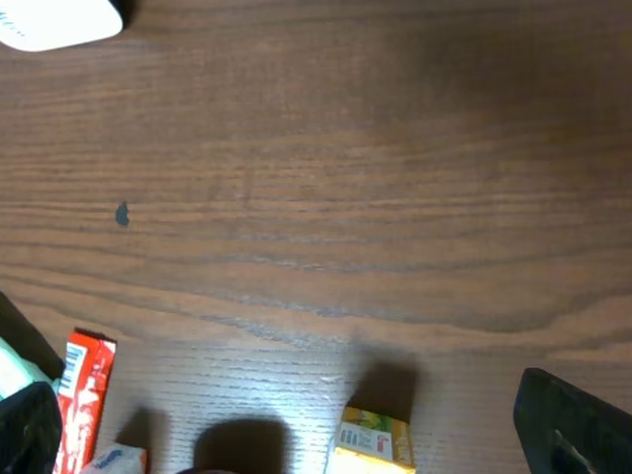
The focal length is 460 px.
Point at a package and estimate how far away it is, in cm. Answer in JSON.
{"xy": [369, 469], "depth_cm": 20.9}
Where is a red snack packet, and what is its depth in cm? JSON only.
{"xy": [90, 350], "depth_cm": 29.8}
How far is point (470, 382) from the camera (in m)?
0.25
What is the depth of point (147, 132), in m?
0.29
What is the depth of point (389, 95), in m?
0.26
